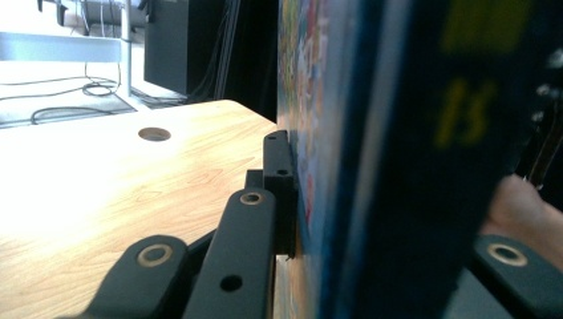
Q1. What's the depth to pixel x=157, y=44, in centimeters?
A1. 180.6 cm.

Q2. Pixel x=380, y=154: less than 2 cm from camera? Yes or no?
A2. No.

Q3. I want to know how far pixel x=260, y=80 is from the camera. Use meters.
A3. 1.585 m.

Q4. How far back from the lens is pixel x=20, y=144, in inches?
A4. 14.2 in.

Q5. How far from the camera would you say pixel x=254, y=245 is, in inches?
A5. 2.6 in.

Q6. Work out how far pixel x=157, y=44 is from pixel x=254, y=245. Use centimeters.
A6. 204.6 cm.

